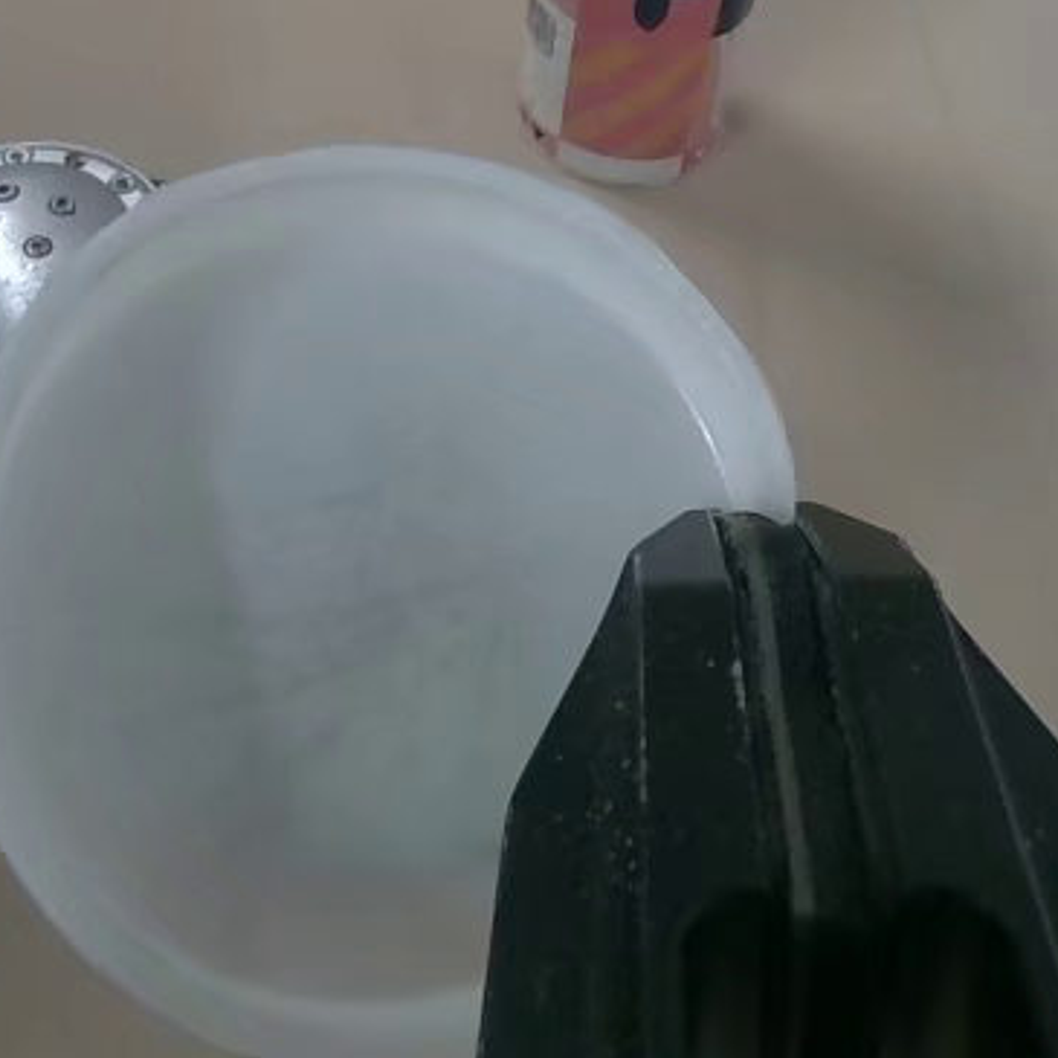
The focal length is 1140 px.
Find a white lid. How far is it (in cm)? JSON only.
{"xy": [323, 450], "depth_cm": 10.8}
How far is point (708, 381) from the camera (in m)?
0.104
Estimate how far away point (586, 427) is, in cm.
10.7
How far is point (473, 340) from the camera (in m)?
0.108
